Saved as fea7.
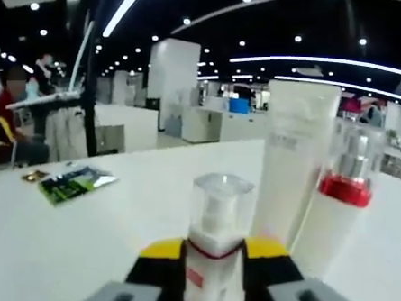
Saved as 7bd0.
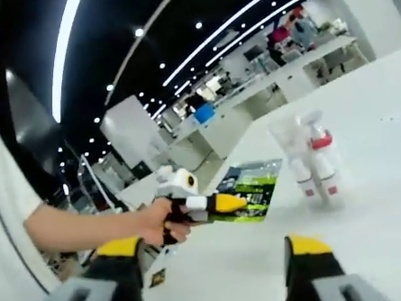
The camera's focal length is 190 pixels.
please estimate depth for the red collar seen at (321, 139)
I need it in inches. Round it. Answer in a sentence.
I'd estimate 10 in.
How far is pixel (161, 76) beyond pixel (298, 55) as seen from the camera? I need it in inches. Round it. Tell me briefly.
Close to 87 in.
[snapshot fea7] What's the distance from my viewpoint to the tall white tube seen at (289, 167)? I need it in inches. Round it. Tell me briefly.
5 in or so.
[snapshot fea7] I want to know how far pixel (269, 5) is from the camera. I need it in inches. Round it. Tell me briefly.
Estimated at 92 in.
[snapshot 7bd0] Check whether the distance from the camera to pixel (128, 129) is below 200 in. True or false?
true
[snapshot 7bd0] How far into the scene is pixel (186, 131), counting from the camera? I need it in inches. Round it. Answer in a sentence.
Pixel (186, 131) sits about 141 in away.
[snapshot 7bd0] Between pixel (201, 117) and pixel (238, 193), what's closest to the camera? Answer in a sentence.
Pixel (238, 193) is in front.
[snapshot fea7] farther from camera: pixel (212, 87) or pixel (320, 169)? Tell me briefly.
Probably pixel (212, 87).
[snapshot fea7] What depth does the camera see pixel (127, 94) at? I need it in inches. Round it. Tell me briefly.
Close to 193 in.
